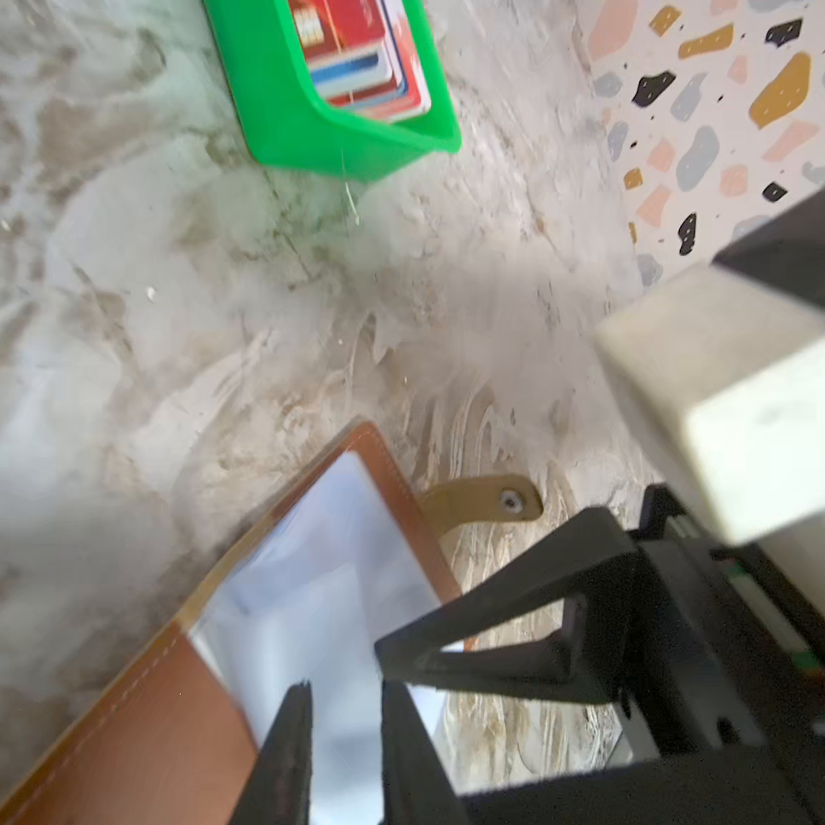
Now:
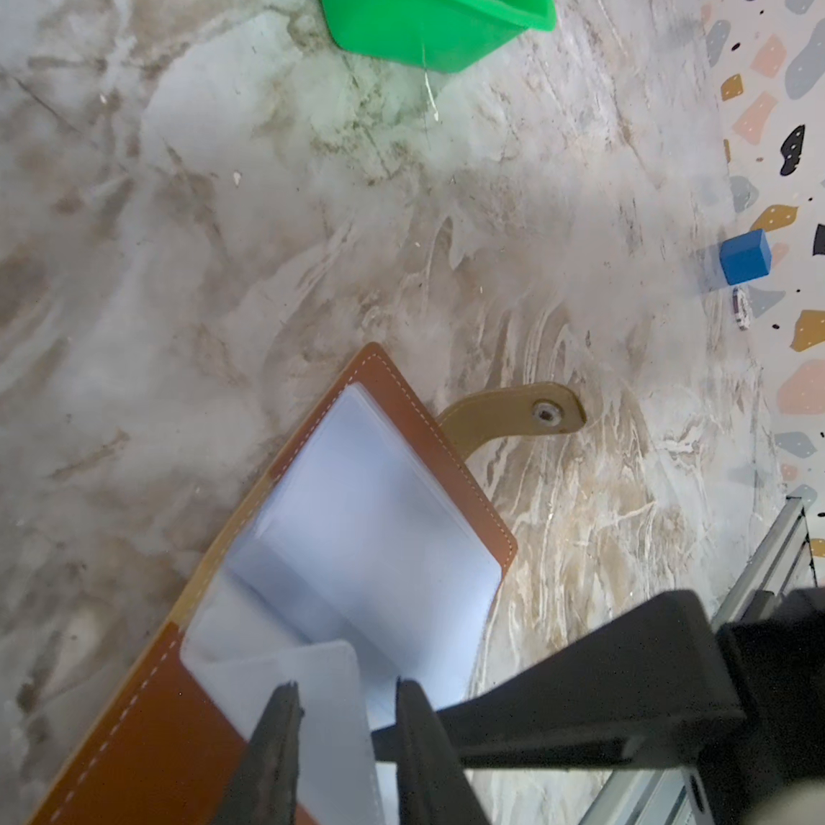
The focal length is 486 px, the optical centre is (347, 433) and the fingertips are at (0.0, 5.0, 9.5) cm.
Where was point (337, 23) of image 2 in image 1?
[256, 141]
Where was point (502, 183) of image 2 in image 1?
[423, 277]
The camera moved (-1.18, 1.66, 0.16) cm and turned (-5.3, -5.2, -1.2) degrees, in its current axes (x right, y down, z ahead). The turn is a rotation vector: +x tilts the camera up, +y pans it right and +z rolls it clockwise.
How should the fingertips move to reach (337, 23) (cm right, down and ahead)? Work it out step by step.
Same point in image 1: (256, 141)
Lens distortion: small, but non-square pixels can throw off triangulation
Depth by eye: about 16.5 cm
Right of the camera: about -0.3 cm
Down from the camera: about -13.1 cm
Offset = (right, down, depth) - fingertips = (-0.3, -13.1, 16.5) - (0.0, 5.0, 9.5) = (-0.3, -18.1, 7.0) cm
Between the fingers? no
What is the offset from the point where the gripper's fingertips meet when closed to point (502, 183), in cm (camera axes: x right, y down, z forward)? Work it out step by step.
Same point in image 1: (423, 277)
Lens distortion: small, but non-square pixels can throw off triangulation
Depth by eye: about 23.2 cm
Right of the camera: about 7.4 cm
Down from the camera: about -11.2 cm
Offset = (right, down, depth) - fingertips = (7.4, -11.2, 23.2) - (0.0, 5.0, 9.5) = (7.4, -16.2, 13.7) cm
Between the fingers? no
